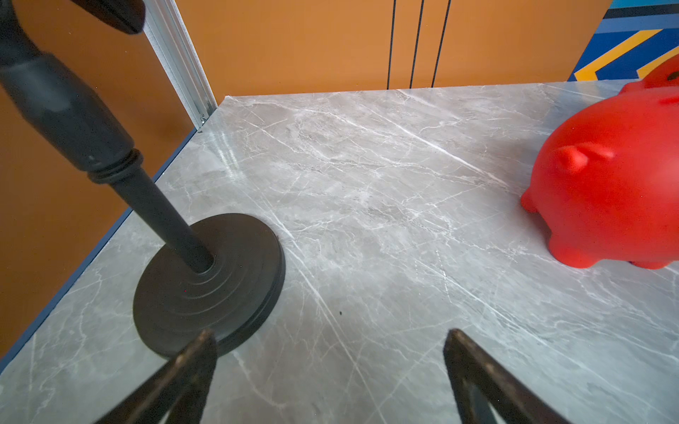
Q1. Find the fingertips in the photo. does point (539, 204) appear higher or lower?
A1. higher

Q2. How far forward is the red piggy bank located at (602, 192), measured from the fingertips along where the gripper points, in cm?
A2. approximately 6.6 cm

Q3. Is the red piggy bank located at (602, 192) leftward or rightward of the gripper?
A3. right

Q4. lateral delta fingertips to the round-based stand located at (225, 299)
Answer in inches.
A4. left: 3.0 in

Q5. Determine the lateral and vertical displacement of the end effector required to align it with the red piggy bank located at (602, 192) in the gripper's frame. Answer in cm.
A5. right: 15.9 cm and up: 3.3 cm

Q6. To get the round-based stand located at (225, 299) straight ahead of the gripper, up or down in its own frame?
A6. down

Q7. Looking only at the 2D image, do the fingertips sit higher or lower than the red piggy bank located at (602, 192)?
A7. lower

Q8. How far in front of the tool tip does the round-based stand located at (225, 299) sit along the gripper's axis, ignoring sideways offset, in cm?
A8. approximately 6.0 cm

